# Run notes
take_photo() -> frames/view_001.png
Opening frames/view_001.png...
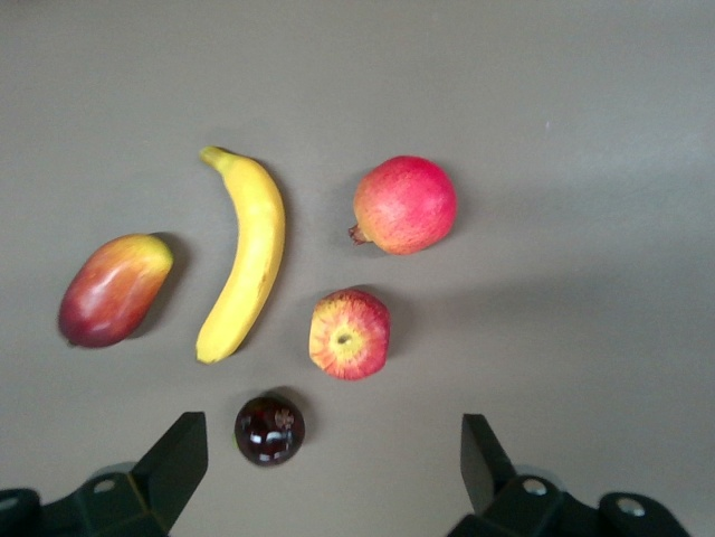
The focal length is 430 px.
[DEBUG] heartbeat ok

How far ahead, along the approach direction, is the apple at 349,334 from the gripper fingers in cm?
around 16.9 centimeters
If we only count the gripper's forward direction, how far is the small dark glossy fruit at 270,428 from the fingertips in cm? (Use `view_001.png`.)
around 19.0 centimeters
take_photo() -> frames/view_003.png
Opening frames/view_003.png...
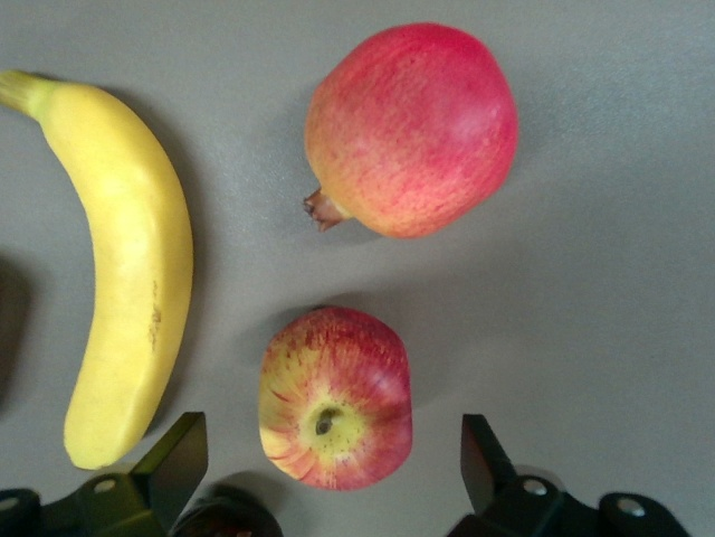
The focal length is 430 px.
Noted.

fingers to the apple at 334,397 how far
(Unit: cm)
around 1.5 centimeters
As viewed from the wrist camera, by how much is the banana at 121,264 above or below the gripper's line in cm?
6.4 centimeters up
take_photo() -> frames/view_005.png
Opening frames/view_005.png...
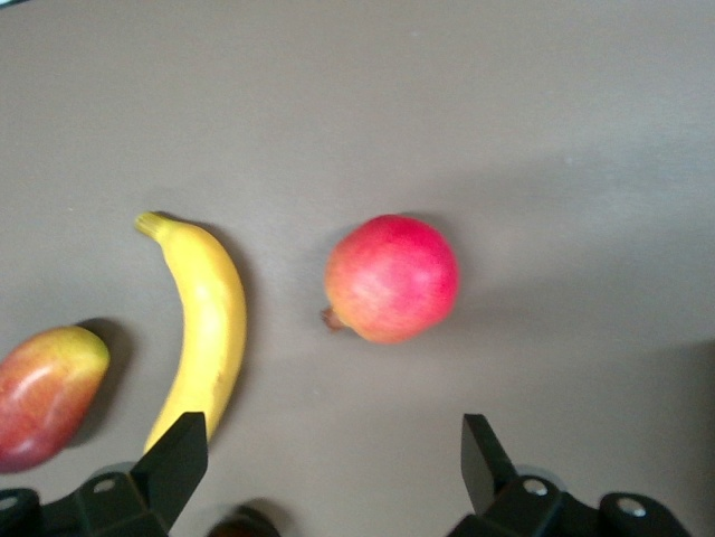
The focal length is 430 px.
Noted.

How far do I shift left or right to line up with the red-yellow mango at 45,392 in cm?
19.6 centimeters left
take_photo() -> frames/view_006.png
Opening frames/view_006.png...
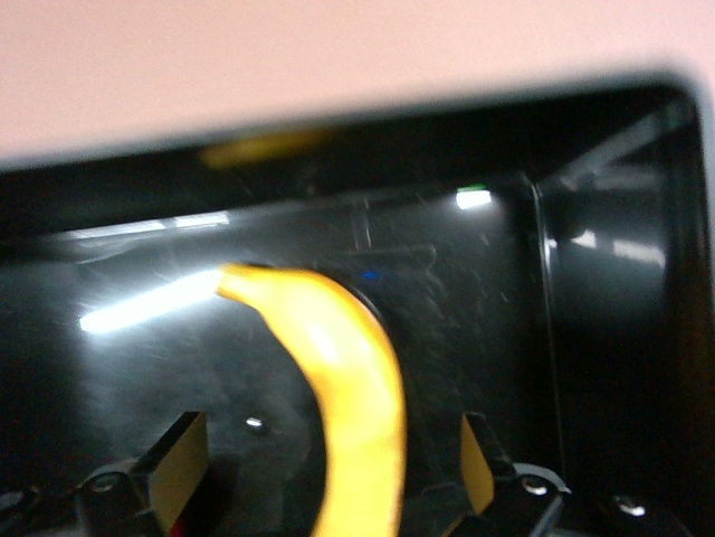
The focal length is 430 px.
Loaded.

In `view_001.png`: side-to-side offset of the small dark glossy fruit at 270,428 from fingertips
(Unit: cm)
6.5 centimeters left
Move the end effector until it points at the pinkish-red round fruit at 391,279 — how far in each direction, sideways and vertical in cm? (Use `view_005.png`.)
2.6 centimeters right; 5.3 centimeters up
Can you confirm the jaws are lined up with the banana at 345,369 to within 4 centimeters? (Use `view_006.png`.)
yep
